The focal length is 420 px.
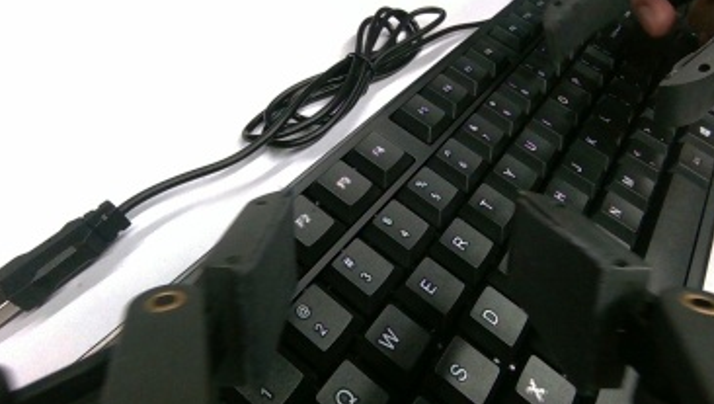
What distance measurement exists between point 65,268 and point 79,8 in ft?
0.466

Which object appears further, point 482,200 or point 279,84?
point 279,84

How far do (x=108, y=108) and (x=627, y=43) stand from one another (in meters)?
0.252

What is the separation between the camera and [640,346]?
64 millimetres

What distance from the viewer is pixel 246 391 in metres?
0.097

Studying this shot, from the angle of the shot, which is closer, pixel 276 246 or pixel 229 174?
pixel 276 246

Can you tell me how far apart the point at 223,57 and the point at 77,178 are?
0.083 meters

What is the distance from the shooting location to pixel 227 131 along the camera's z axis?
0.170m

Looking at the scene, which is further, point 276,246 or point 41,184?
point 41,184

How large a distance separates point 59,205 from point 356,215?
0.098 meters

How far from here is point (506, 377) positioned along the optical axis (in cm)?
11.4

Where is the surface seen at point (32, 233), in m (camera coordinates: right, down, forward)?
(-0.101, 0.010, 0.134)

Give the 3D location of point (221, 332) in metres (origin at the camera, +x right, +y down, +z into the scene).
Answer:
(-0.023, 0.022, 0.072)

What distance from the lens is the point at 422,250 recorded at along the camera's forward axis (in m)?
0.131

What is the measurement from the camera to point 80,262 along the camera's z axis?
0.125 m

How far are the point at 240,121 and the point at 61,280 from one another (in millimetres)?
84

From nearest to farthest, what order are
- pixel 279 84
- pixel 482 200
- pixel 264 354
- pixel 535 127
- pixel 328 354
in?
pixel 264 354
pixel 328 354
pixel 482 200
pixel 535 127
pixel 279 84

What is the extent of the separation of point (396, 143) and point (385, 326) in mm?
69

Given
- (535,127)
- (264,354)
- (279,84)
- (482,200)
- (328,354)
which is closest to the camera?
(264,354)

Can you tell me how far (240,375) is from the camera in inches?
2.89

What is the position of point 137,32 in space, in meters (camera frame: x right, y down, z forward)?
(-0.101, -0.079, 0.196)

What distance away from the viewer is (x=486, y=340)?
0.116 m

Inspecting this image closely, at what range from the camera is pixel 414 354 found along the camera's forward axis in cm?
10.9
